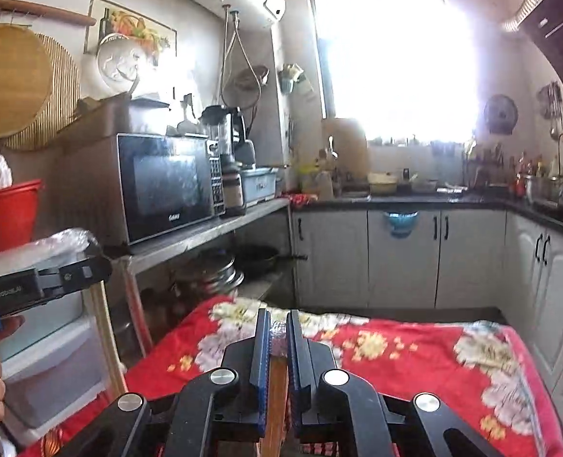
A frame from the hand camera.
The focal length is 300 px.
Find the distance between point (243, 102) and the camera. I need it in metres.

1.82

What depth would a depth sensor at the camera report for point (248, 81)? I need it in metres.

1.72

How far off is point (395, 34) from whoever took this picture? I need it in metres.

1.85

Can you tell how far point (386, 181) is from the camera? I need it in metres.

1.82

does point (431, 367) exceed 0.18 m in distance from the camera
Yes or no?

yes

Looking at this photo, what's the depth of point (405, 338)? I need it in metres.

0.54

